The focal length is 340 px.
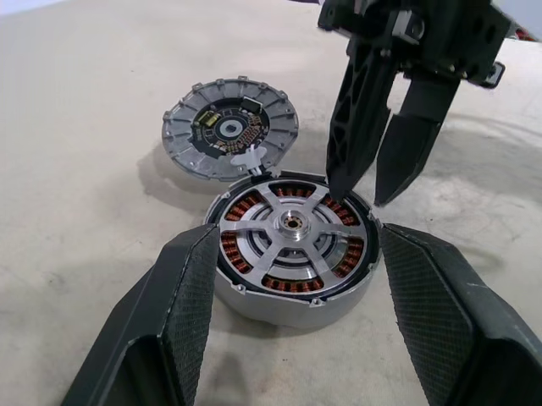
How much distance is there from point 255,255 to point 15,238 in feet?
0.470

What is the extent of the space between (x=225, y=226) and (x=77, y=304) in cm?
8.3

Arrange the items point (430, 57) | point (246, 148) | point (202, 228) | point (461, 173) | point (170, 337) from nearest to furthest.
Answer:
point (170, 337)
point (202, 228)
point (430, 57)
point (246, 148)
point (461, 173)

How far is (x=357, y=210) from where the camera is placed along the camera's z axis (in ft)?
0.573

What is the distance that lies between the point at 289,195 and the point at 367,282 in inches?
2.40

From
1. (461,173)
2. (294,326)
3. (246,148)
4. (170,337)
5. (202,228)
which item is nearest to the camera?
(170,337)

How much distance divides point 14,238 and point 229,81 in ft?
0.518

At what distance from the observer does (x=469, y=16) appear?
0.411ft

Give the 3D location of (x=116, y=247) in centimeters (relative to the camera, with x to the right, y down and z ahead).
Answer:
(-8.8, 2.4, 18.7)

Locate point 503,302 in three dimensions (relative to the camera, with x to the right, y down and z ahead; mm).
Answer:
(44, 19, 63)

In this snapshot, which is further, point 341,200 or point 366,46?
point 341,200

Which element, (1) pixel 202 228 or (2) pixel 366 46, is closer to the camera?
(1) pixel 202 228

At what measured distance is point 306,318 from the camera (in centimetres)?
14.9

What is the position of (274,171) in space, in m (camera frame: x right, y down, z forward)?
(0.001, -0.019, 0.189)

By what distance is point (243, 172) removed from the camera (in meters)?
0.184

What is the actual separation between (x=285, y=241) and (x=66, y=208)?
14.3 cm

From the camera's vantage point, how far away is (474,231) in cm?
20.6

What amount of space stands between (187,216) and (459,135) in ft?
0.776

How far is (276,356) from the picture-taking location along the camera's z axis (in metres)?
0.149

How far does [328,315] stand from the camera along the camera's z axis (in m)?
0.152

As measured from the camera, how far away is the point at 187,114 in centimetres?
20.4

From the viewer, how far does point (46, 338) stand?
150mm
